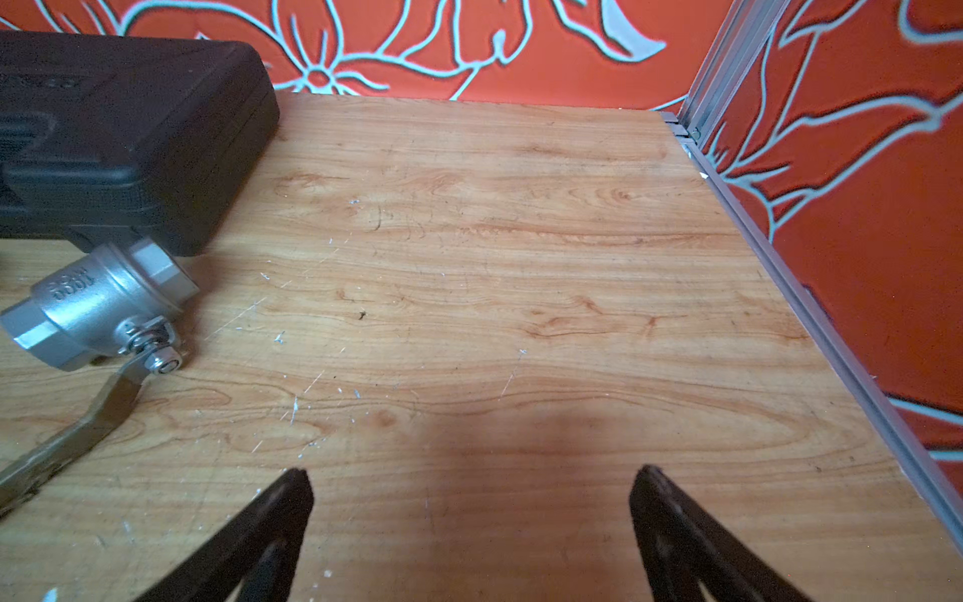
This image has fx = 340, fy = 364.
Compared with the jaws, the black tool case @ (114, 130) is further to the left in the image.
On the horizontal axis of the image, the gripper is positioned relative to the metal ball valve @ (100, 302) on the right.
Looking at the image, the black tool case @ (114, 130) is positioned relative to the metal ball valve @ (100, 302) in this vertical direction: up.
